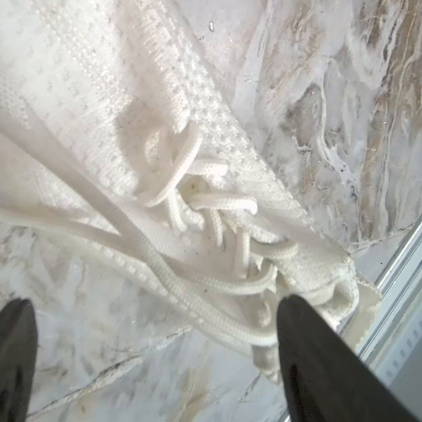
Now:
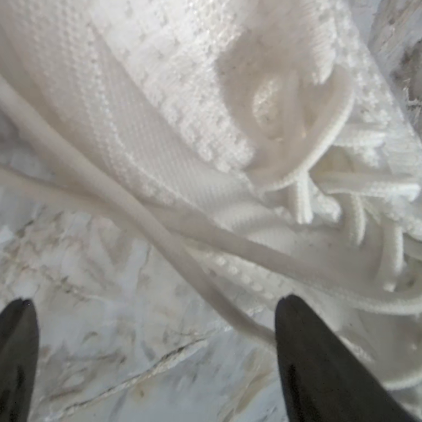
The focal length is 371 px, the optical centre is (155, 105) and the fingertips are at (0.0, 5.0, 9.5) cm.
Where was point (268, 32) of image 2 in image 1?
[149, 99]
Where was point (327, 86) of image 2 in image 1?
[183, 134]
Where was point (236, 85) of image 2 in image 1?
[131, 134]
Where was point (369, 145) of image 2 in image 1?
[216, 174]
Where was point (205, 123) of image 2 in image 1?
[103, 160]
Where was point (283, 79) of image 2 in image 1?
[161, 130]
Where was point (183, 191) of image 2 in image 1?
[94, 210]
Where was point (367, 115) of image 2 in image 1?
[222, 154]
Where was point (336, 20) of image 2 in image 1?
[188, 91]
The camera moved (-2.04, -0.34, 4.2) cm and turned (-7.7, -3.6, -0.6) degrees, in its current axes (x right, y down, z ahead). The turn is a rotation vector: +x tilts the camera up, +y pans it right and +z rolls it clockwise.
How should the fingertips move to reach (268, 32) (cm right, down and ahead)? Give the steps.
Match in image 1: (149, 99)
Lens distortion: small
Without the rotation = (149, 99) rotated by (7.7, 3.6, 0.6) degrees = (173, 49)
Disparity in x = 173 − 268 = -95 px
Pixels from centre = 173 − 155 = 18 px
Depth = (focal length × move right − pixels from centre × move ahead) / disparity = (371 × (-2.04) − 18 × 4.2) / (-95) = (-756.84 − 75.6) / (-95) = -832.44 / (-95) = 8.8 cm
Right of the camera = (x − centre x) × depth / focal length = (268 − 155) × 8.8 / 371 = 2.7 cm
Down from the camera = (y − centre y) × depth / focal length = (32 − 105) × 8.8 / 371 = -1.7 cm
From the fingertips = (right, down, depth) − fingertips = (2.7, -1.7, 8.8) − (0.0, 5.0, 9.5) = (2.7, -6.7, -0.7) cm
If I closed now, would that point be between the fingertips? no
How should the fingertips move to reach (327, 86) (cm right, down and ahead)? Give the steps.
Match in image 1: (183, 134)
Lens distortion: small
Without the rotation = (183, 134) rotated by (7.7, 3.6, 0.6) degrees = (207, 84)
Disparity in x = 207 − 327 = -120 px
Pixels from centre = 207 − 155 = 52 px
Depth = (focal length × move right − pixels from centre × move ahead) / disparity = (371 × (-2.04) − 52 × 4.2) / (-120) = (-756.84 − 218.4) / (-120) = -975.24 / (-120) = 8.1 cm
Right of the camera = (x − centre x) × depth / focal length = (327 − 155) × 8.1 / 371 = 3.8 cm
Down from the camera = (y − centre y) × depth / focal length = (86 − 105) × 8.1 / 371 = -0.4 cm
From the fingertips = (right, down, depth) − fingertips = (3.8, -0.4, 8.1) − (0.0, 5.0, 9.5) = (3.8, -5.4, -1.4) cm
If I closed now, would that point be between the fingertips? no
